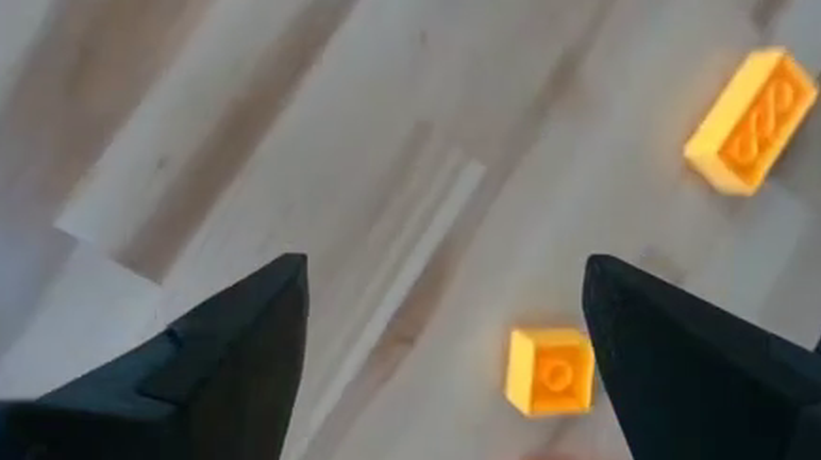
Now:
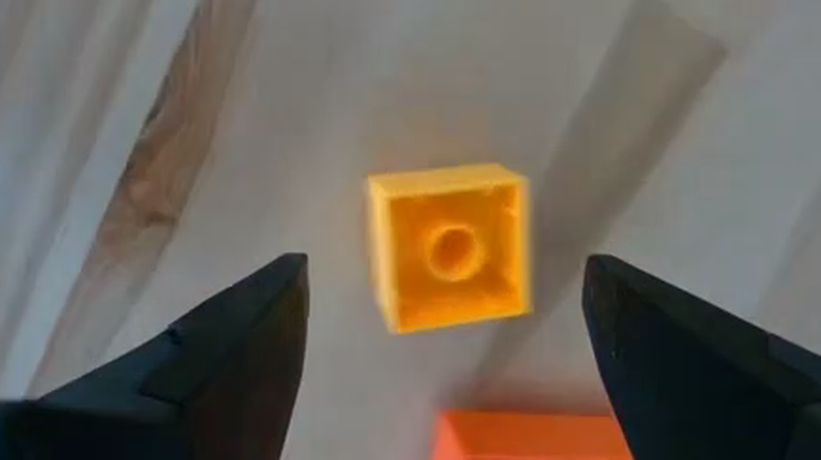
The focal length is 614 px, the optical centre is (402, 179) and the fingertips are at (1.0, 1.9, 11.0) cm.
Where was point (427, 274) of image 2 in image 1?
[544, 385]
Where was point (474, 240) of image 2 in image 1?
[568, 370]
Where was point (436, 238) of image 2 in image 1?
[551, 367]
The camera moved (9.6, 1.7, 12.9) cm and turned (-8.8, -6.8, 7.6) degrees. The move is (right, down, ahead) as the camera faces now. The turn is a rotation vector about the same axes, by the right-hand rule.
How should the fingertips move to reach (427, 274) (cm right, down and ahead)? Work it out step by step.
Match in image 1: (544, 385)
Lens distortion: small
Without the rotation = (544, 385) rotated by (8.8, 6.8, -7.6) degrees = (637, 265)
Shift in x = 637 - 427 = 210 px
Pixels from centre = 637 - 402 = 235 px
Depth = (focal length * move right - pixels from centre * move ahead) / shift = (614 * 9.6 - 235 * 12.9) / 210 = (5894.4 - 3031.5) / 210 = 2862.9 / 210 = 13.6 cm
Right of the camera = (x - centre x) * depth / focal length = (427 - 402) * 13.6 / 614 = 0.6 cm
Down from the camera = (y - centre y) * depth / focal length = (274 - 179) * 13.6 / 614 = 2.1 cm
Offset = (right, down, depth) - fingertips = (0.6, 2.1, 13.6) - (1.0, 1.9, 11.0) = (-0.4, 0.2, 2.6) cm
Would closing now pinch that exact spot? no
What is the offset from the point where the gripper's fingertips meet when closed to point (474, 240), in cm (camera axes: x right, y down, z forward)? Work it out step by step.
Match in image 1: (568, 370)
Lens distortion: small
Without the rotation = (568, 370) rotated by (8.8, 6.8, -7.6) degrees = (660, 248)
Shift in x = 660 - 474 = 186 px
Pixels from centre = 660 - 402 = 258 px
Depth = (focal length * move right - pixels from centre * move ahead) / shift = (614 * 9.6 - 258 * 12.9) / 186 = (5894.4 - 3328.2) / 186 = 2566.2 / 186 = 13.8 cm
Right of the camera = (x - centre x) * depth / focal length = (474 - 402) * 13.8 / 614 = 1.6 cm
Down from the camera = (y - centre y) * depth / focal length = (240 - 179) * 13.8 / 614 = 1.4 cm
Offset = (right, down, depth) - fingertips = (1.6, 1.4, 13.8) - (1.0, 1.9, 11.0) = (0.6, -0.5, 2.8) cm
Would closing now pinch that exact spot? no
